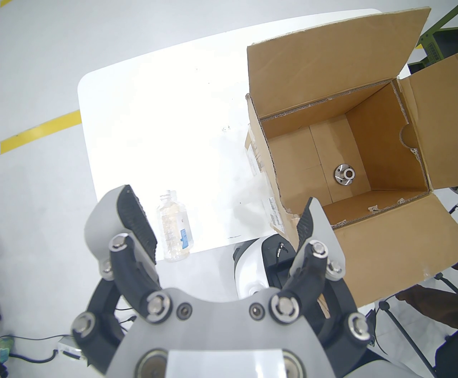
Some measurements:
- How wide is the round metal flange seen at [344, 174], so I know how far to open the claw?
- 0.052 m.
